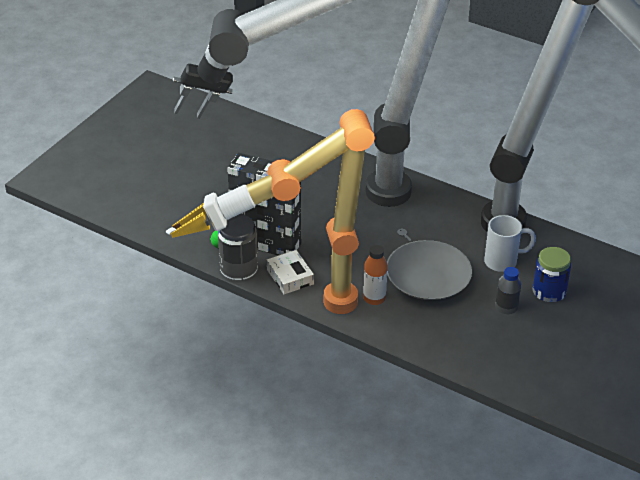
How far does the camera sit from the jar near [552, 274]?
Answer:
2.79m, roughly.
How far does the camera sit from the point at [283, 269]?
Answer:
2.87m, roughly.
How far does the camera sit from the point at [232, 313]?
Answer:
3.83m, roughly.
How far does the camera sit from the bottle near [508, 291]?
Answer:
2.77m, roughly.
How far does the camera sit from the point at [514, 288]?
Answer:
2.77m, roughly.
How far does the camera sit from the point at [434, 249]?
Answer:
2.93m, roughly.
